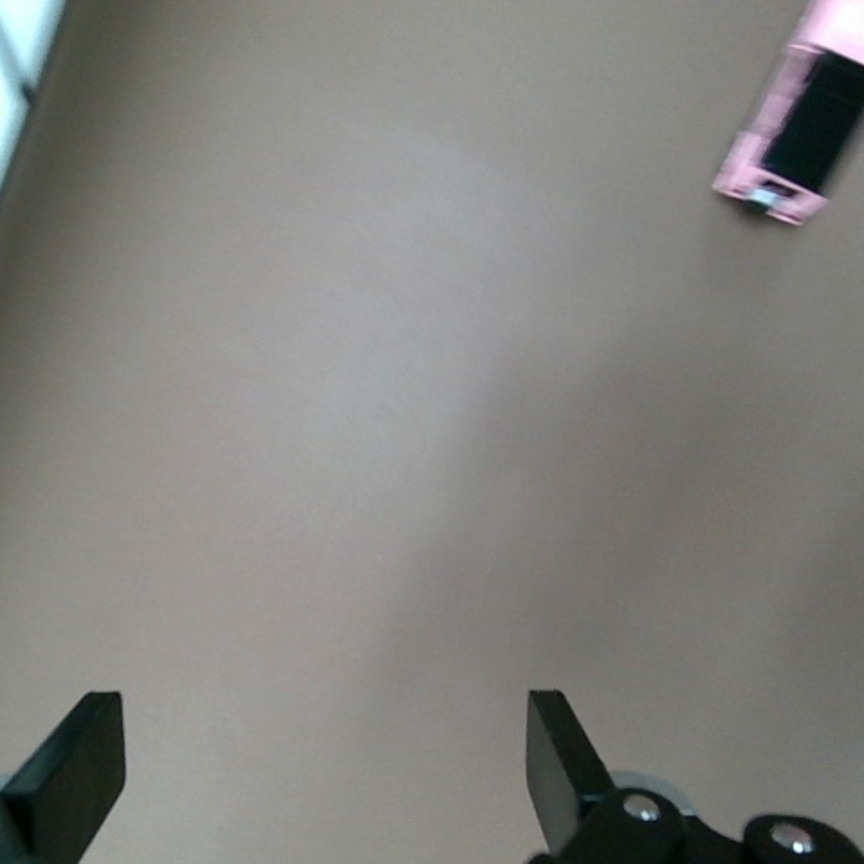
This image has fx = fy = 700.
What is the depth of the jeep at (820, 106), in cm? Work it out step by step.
Physical size ≈ 5.8 cm
Endpoints: (772, 80), (859, 127)
Apparent size = √((859 - 772)² + (127 - 80)²) = 99 px
Depth = focal length · physical size / apparent size = 700 · 5.8 / 99 = 41.0 cm
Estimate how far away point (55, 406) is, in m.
0.50
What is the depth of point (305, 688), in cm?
50.0
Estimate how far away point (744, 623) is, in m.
0.45
